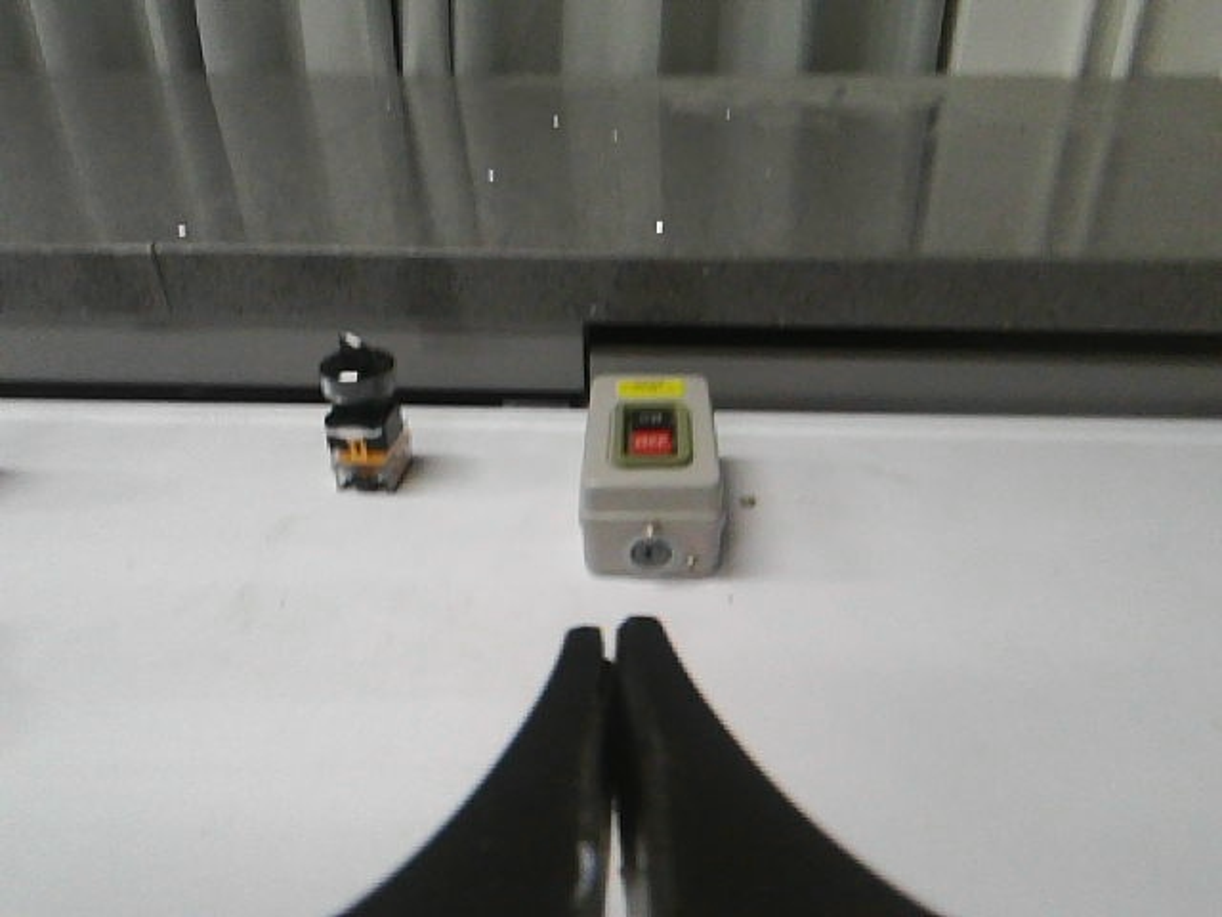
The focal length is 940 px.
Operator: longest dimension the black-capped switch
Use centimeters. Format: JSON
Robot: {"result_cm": 7.5}
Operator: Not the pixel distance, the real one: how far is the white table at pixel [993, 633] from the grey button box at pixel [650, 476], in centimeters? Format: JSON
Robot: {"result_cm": 14.6}
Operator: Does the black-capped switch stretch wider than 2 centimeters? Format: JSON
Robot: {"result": true}
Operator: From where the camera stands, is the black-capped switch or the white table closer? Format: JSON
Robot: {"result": "white table"}
